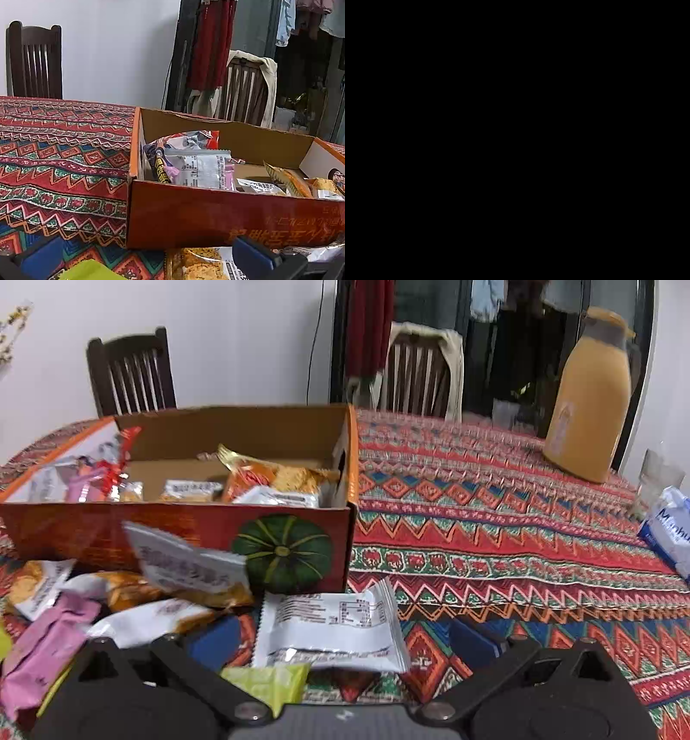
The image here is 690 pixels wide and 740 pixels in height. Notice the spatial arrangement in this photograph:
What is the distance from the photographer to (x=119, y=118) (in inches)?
22.52

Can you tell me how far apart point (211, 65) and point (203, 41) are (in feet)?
0.499

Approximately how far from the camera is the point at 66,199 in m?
0.266

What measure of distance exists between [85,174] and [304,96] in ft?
13.495

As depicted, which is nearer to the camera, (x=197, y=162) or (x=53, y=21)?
(x=197, y=162)

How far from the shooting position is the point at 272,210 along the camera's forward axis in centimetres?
20.8

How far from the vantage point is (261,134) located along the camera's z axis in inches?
16.91

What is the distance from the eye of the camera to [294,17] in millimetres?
2375

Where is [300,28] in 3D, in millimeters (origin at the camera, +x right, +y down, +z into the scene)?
(1646, -1459, 2937)

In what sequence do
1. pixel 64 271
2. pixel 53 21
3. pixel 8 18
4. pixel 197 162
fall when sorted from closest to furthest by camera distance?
pixel 64 271, pixel 197 162, pixel 8 18, pixel 53 21

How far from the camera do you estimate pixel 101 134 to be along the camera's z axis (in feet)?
1.476

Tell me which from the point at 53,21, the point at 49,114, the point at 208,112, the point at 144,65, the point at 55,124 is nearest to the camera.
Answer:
the point at 55,124

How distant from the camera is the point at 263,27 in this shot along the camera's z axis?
1.938m

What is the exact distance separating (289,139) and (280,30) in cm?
227.6

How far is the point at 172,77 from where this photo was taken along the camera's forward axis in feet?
6.214

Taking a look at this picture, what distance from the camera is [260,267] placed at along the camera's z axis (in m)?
0.100

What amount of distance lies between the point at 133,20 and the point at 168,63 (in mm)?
410

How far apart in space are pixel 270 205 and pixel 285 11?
262.6 centimetres

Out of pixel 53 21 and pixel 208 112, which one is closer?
pixel 53 21

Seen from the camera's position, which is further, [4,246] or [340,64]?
[340,64]

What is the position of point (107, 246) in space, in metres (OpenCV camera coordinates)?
(-0.056, 0.092, 0.213)

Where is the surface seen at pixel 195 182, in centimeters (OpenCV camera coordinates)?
(1.9, 3.5, 22.0)

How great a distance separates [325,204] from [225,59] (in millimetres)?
1432
